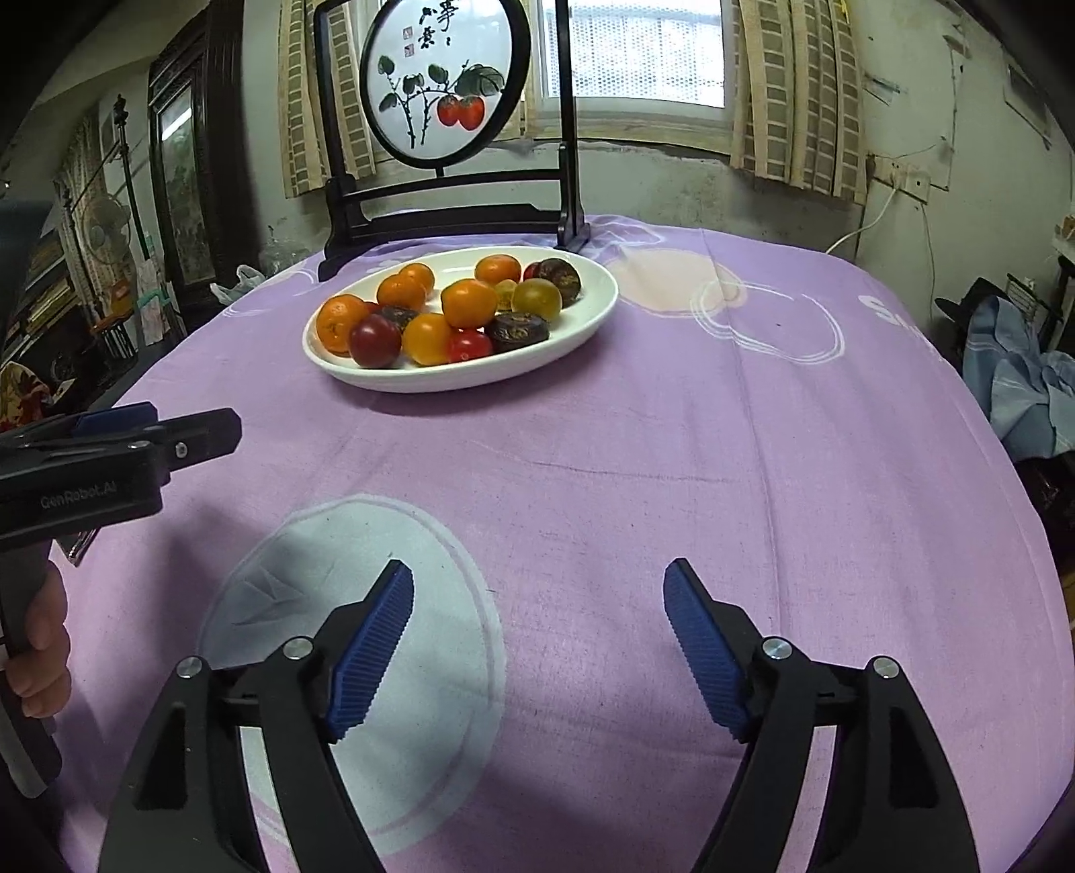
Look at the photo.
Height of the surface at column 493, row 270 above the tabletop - 2.9 cm
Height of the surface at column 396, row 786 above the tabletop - 0.0 cm
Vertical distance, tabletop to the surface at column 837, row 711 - 7.5 cm
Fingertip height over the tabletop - 3.5 cm
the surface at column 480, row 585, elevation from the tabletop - 0.0 cm
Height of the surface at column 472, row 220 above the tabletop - 4.2 cm
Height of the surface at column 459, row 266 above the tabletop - 1.7 cm
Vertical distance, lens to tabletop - 15.2 cm
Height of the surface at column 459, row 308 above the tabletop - 4.9 cm
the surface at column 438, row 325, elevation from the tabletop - 3.7 cm
